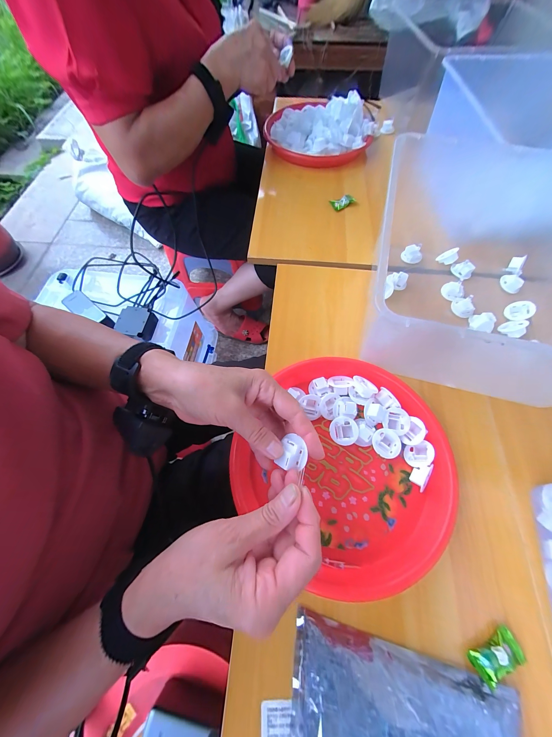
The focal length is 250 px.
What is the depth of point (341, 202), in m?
0.471
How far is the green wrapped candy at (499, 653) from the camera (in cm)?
22.4
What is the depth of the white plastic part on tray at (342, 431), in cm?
29.9
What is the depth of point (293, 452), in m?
0.212
